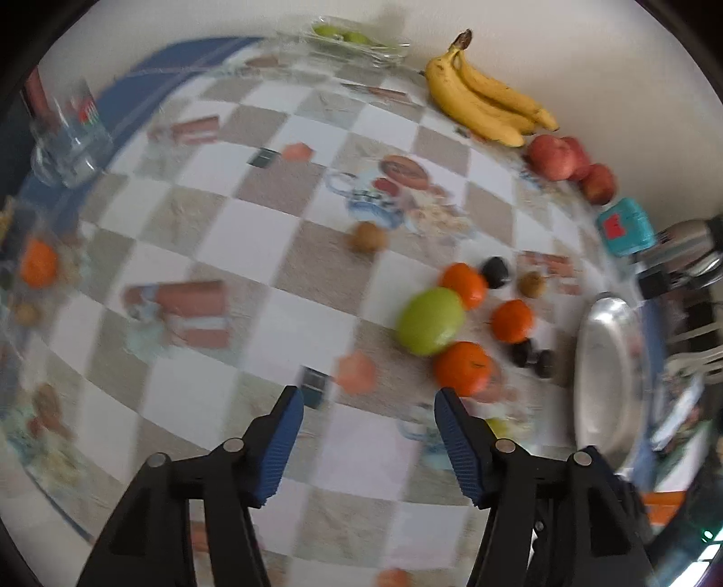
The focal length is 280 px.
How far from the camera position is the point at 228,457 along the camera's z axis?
6.6cm

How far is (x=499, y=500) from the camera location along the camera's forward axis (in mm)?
51

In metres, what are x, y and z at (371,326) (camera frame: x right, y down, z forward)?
(0.004, 0.006, 0.196)

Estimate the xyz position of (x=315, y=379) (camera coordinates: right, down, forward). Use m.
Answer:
(-0.033, 0.040, 0.178)

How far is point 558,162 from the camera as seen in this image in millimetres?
268

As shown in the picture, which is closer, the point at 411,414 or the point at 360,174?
the point at 411,414

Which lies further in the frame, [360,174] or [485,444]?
[360,174]

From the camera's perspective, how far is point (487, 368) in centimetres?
17.6

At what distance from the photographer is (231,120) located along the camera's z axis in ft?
0.686

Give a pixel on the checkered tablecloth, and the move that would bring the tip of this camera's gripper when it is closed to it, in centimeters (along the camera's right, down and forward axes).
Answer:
(289, 325), offset (-5.1, -3.0, 5.2)

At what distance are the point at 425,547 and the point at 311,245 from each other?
25.5cm

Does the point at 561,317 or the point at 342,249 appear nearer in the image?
the point at 342,249

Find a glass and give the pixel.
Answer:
(68, 140)

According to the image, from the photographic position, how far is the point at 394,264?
8.38 inches

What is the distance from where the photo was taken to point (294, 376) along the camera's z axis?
17.5 centimetres

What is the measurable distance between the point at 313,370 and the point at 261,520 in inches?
4.60

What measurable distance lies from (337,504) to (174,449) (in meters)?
0.119

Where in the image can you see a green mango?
(430,319)

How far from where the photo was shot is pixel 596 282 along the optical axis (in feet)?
0.928

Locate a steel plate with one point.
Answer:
[608,375]

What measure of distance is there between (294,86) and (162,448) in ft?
1.257
